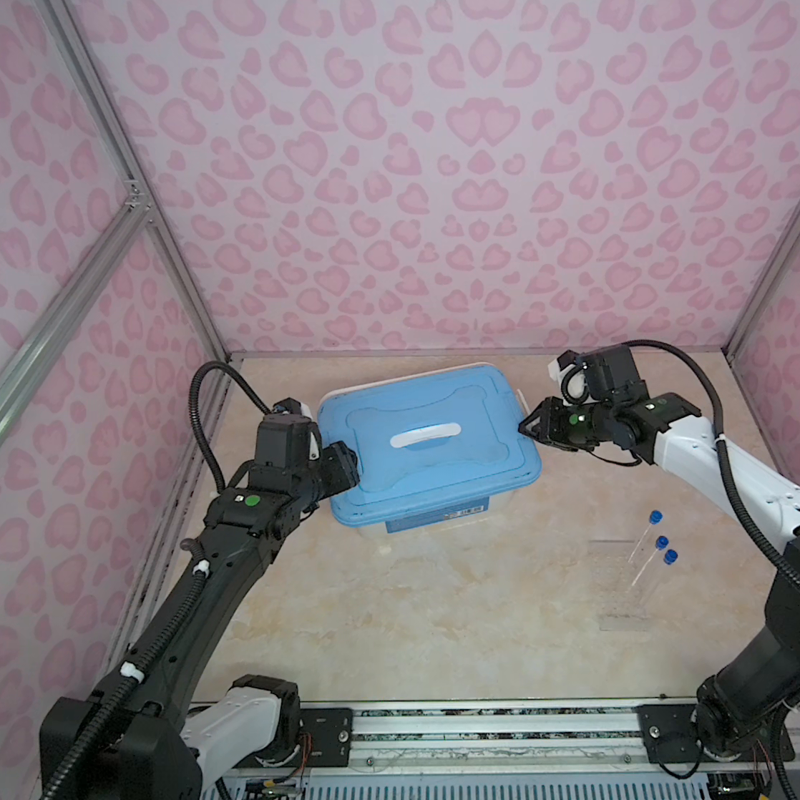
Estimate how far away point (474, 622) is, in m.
0.853
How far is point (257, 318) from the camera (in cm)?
119.1
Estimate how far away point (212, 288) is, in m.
1.128
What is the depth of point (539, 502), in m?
0.990
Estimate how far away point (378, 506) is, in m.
0.795
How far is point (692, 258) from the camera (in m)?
1.088
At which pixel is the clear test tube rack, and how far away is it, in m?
(635, 611), 0.858 m
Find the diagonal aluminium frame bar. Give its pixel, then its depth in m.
(61, 313), 0.737 m
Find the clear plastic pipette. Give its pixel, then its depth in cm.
(426, 557), 92.3 cm
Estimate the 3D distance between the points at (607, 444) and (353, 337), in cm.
61.0
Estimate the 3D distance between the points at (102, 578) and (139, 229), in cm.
58.1
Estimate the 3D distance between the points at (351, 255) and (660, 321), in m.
0.697
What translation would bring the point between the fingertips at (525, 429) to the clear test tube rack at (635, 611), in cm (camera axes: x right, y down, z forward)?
17.4, 29.1, -0.8
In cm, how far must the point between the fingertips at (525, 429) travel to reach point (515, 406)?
6.5
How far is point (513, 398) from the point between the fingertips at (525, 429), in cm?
7.6
